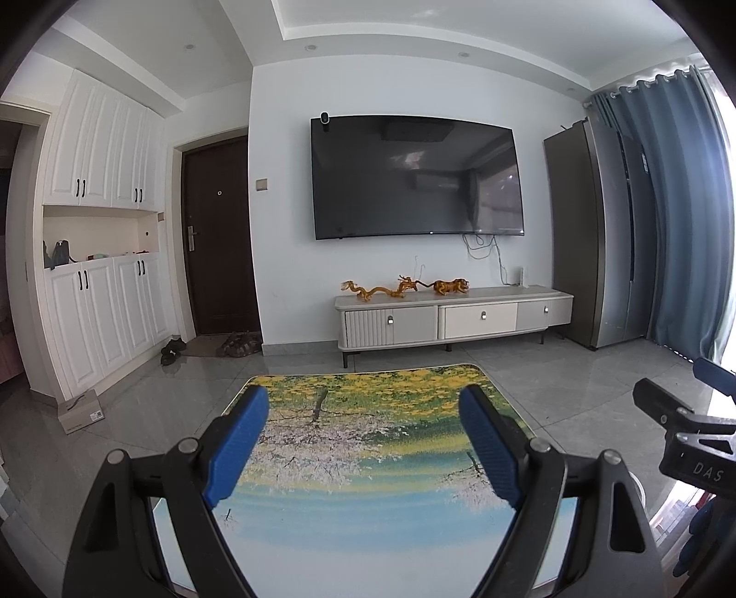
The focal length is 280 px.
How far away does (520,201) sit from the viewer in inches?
72.35

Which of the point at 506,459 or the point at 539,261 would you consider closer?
the point at 506,459

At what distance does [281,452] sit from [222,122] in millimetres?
2754

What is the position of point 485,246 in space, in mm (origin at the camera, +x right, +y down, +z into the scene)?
(926, -486, 1969)

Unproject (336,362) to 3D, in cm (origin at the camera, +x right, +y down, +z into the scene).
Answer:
(-18.4, 35.1, 187.4)

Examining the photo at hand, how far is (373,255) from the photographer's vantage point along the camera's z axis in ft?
6.293

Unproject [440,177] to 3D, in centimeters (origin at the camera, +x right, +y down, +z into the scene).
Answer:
(53.9, -92.8, 177.6)

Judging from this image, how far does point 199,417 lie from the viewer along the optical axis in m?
1.237

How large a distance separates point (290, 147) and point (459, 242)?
1.409m

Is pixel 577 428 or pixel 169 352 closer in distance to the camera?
pixel 577 428

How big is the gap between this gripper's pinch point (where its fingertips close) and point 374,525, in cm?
26.8

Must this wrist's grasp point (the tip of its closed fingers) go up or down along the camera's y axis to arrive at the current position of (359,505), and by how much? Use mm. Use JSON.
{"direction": "down", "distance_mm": 220}

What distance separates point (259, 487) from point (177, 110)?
10.455 feet

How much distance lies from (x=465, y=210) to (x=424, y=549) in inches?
78.68

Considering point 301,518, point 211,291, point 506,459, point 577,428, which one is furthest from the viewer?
point 211,291

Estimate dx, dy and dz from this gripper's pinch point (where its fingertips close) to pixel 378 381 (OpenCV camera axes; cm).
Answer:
(3.6, 13.4, 53.0)

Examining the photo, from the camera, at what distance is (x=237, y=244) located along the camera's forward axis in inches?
95.34

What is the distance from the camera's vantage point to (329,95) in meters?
1.649

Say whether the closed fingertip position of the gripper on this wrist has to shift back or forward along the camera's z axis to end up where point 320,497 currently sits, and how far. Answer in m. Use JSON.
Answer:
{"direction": "forward", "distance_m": 0.190}

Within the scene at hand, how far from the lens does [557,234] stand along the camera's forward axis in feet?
6.343

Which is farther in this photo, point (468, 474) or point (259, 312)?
point (259, 312)

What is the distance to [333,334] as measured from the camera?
80.30 inches

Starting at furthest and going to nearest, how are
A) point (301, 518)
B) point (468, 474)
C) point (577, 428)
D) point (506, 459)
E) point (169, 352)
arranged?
point (169, 352) → point (577, 428) → point (468, 474) → point (301, 518) → point (506, 459)

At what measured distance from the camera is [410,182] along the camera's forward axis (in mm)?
1773

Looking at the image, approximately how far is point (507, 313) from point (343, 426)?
167.0 cm

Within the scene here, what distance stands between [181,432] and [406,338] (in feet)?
4.666

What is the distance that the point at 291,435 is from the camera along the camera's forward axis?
1.515ft
